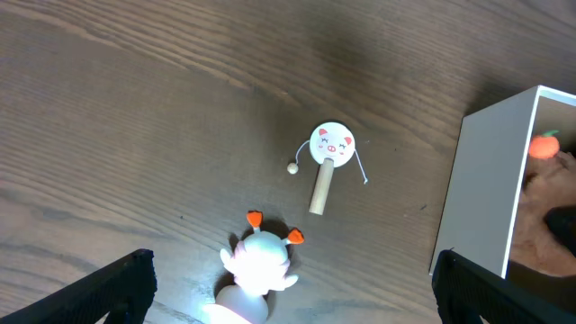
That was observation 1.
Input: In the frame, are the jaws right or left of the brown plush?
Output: left
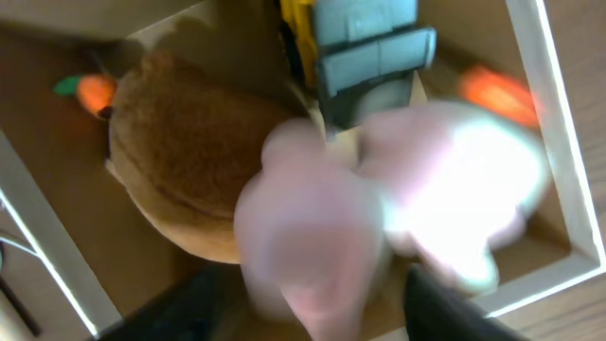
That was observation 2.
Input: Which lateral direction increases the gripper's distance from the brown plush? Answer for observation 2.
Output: right
